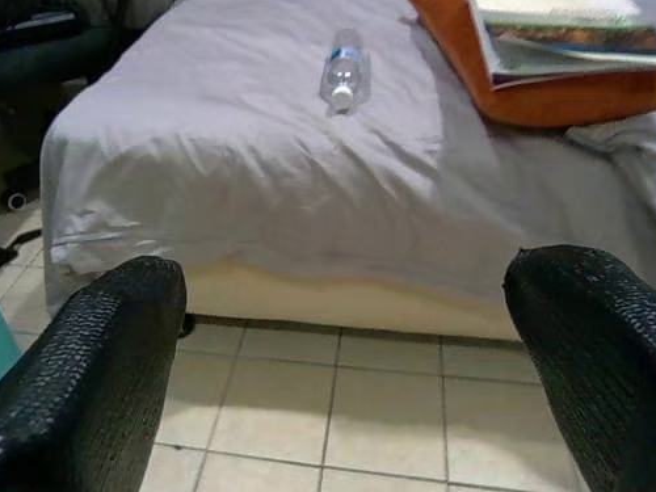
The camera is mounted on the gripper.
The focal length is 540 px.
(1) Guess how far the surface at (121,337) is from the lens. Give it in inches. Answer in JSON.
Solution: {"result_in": 2.7}
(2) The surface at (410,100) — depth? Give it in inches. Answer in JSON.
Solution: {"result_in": 28.8}
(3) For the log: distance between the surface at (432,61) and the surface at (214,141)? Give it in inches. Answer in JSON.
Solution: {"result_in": 14.8}
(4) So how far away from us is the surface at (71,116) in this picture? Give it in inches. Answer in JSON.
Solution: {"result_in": 29.5}
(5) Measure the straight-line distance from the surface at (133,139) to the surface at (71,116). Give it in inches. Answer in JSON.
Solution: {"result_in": 5.0}
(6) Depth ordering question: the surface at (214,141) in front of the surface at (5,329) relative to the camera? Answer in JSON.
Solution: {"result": true}
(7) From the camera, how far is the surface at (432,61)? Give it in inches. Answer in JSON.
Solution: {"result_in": 32.7}
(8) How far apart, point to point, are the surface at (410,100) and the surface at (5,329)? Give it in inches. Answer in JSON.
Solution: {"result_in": 28.2}
